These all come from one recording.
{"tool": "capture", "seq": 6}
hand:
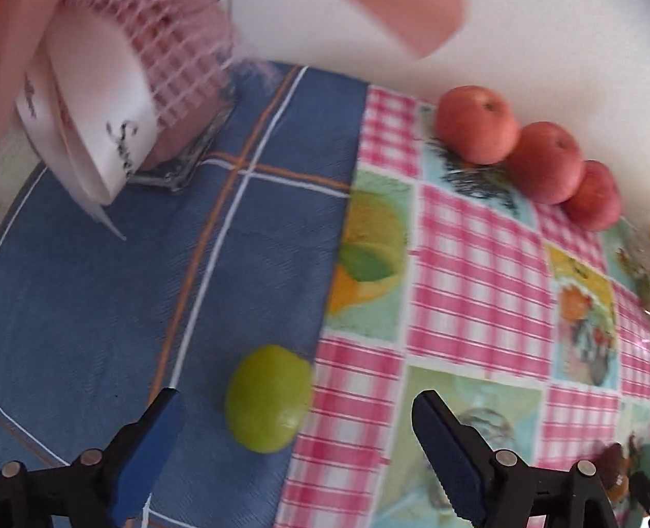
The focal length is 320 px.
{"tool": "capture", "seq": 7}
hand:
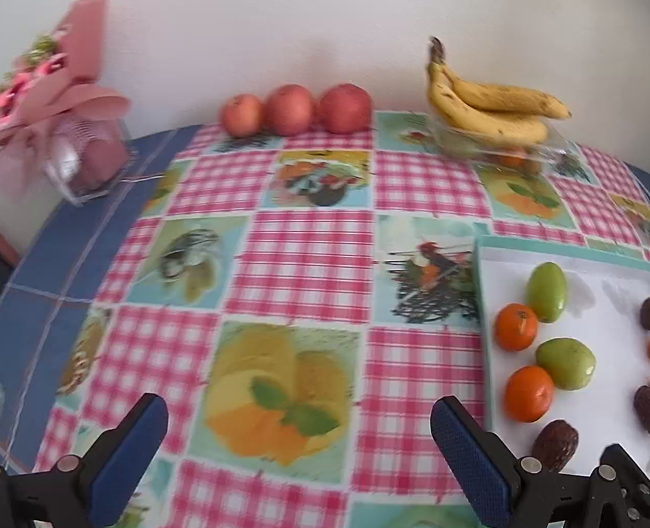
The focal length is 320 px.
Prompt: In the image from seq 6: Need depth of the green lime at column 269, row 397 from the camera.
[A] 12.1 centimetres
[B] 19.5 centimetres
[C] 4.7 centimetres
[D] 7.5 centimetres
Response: A

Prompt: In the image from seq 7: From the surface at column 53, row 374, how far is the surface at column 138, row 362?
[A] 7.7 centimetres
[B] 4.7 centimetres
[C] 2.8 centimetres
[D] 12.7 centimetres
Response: D

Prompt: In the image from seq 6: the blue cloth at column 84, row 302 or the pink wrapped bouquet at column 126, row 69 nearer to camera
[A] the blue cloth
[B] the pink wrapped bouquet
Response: B

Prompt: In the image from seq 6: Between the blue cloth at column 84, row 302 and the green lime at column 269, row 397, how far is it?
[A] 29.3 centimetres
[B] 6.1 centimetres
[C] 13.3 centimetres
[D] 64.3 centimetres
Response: C

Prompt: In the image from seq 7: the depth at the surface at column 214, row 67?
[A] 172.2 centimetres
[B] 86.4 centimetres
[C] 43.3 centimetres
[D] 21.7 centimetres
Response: C

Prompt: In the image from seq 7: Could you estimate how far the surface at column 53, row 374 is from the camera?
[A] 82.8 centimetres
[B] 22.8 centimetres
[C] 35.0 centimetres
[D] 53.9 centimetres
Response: B

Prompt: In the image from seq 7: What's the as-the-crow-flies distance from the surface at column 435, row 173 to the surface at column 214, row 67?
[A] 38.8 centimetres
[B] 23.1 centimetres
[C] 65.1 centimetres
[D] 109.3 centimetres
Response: A

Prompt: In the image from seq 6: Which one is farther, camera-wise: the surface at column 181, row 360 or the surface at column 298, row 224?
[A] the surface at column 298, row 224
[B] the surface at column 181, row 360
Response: A

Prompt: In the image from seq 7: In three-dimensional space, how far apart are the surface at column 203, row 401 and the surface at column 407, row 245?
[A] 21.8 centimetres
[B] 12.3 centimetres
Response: A

